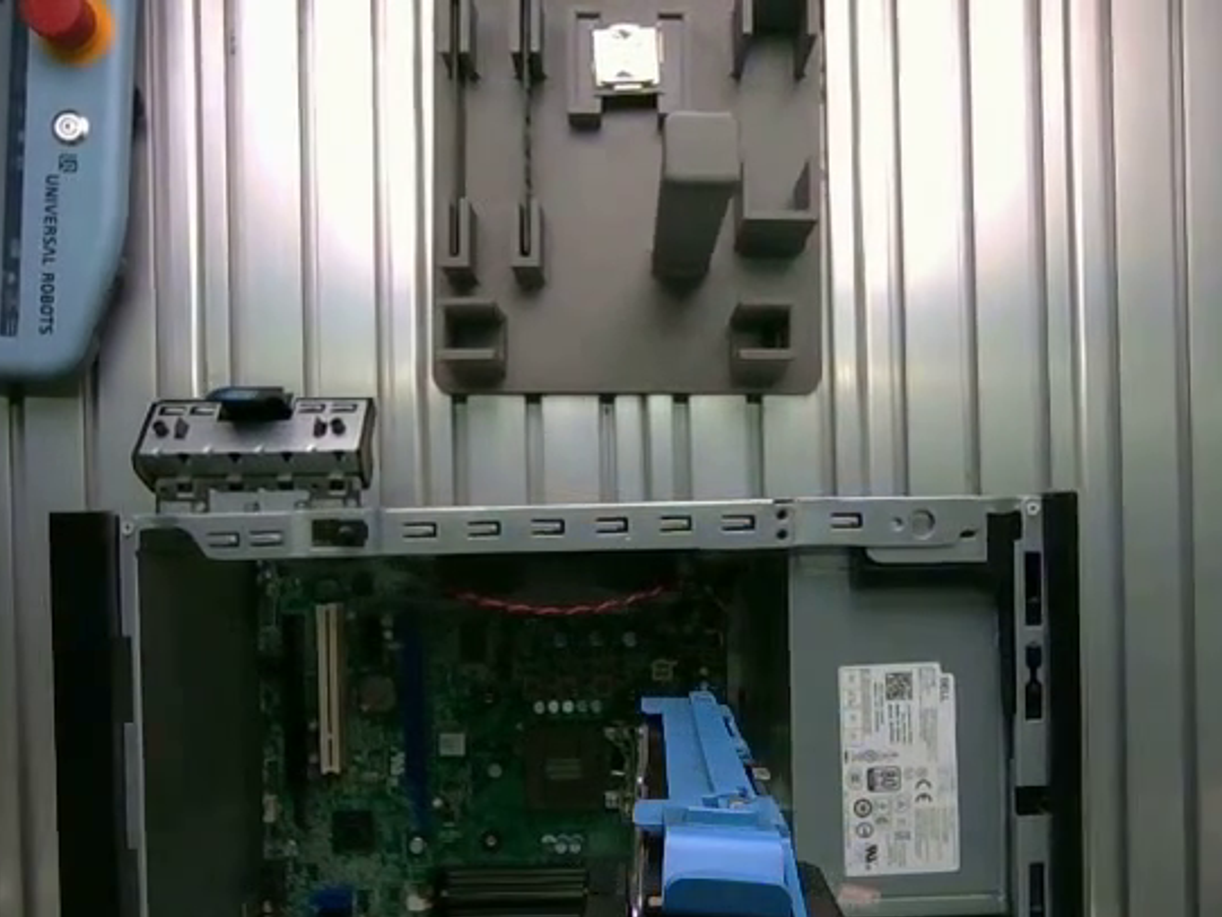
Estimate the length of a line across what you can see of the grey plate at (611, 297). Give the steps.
Actual size ≈ 20.1 cm
Opposite edges: (434, 197), (821, 197)
Size in pixels = 821 − 434 = 387 px
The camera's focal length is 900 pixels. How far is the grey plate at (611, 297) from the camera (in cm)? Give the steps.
Depth = focal length × actual size / size in pixels = 900 × 20.1 / 387 = 46.7 cm
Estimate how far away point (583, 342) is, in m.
0.478
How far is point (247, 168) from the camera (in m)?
0.480
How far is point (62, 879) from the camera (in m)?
0.306
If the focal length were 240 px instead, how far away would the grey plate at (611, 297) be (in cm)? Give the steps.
Depth = focal length × actual size / size in pixels = 240 × 20.1 / 387 = 12.5 cm
